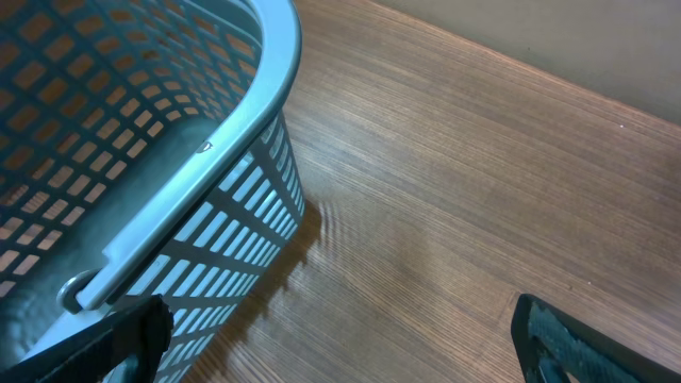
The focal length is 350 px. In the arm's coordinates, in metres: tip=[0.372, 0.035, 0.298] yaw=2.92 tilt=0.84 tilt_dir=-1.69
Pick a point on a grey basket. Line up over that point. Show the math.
Grey basket: at (152, 201)
Spot straight below the gripper: (369, 324)
Gap right in the image ~ -0.084 m
Gap up in the image ~ 0.046 m
Image right, in the arm's axes = (cos(yaw), sin(yaw)) = (cos(2.92), sin(2.92)) = (-0.976, 0.220)
Image up, in the arm's axes = (-sin(yaw), cos(yaw)) = (-0.220, -0.976)
Move = gap right * image right + gap up * image up = -0.084 * (-0.976, 0.220) + 0.046 * (-0.220, -0.976) = (0.072, -0.063) m
Target = tip + move = (0.372, 0.035) + (0.072, -0.063) = (0.444, -0.028) m
Length of the move = sqrt(0.072**2 + (-0.063)**2) = 0.096 m
Lined up to begin with (within 0.02 m)? 0.096 >= 0.02, so no
